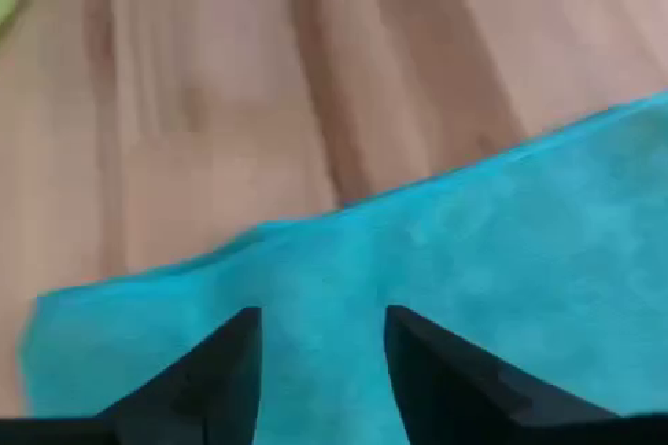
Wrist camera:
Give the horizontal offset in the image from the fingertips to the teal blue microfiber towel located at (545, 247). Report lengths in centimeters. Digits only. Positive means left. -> -9.1
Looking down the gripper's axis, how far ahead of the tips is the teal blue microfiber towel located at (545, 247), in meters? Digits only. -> 0.066
